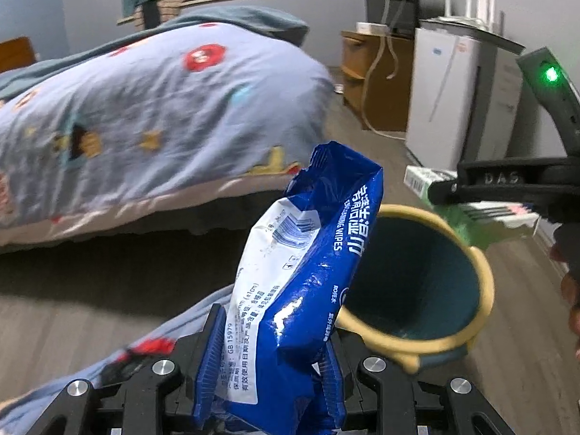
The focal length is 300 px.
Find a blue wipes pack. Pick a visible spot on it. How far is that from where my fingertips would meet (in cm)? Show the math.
Where the fingertips would meet: pixel (270, 314), depth ~ 13.1 cm
Blue wipes pack: pixel (303, 251), depth ~ 11.4 cm
Forward = object depth - fingertip depth = 11.4 - 13.1 = -1.7 cm
Right of the fingertips ~ 1.3 cm
Down from the fingertips ~ -3.0 cm
Distance = sqrt(forward**2 + right**2 + down**2) = sqrt((-1.7)**2 + 1.3**2 + (-3.0)**2) = 3.7 cm
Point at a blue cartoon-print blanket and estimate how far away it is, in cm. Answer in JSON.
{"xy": [197, 113], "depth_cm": 43.0}
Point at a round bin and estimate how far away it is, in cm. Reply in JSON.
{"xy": [420, 296], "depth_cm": 50.1}
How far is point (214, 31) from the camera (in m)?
0.482
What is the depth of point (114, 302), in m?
0.668
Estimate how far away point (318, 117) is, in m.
0.391
